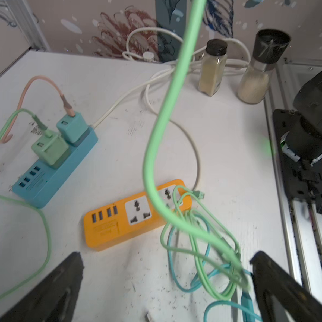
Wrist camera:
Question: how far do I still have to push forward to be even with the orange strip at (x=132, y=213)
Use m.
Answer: 0.142 metres

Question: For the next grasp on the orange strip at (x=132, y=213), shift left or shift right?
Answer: left

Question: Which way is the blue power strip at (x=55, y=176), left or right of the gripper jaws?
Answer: left

